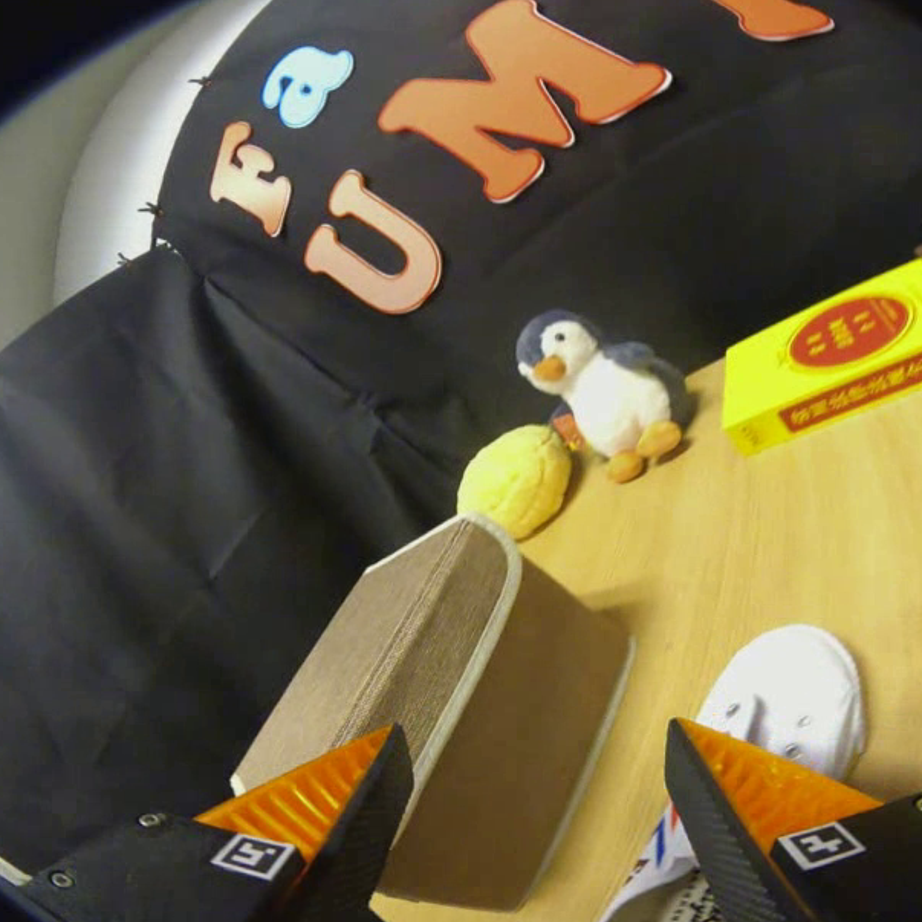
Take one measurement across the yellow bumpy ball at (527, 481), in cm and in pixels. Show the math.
True size ≈ 13.0 cm
Edge pixels: (474, 456), (565, 499)
Apparent size = √((565 − 474)² + (499 − 456)²) = 101 px
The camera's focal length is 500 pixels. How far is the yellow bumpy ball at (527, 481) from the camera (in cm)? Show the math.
Depth = focal length × true size ÷ apparent size = 500 × 13.0 ÷ 101 = 64.4 cm
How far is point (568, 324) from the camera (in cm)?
49.7
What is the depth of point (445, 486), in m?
1.166
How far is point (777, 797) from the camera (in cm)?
9.0
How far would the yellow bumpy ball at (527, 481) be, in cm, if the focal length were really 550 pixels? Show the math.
Depth = focal length × true size ÷ apparent size = 550 × 13.0 ÷ 101 = 70.8 cm
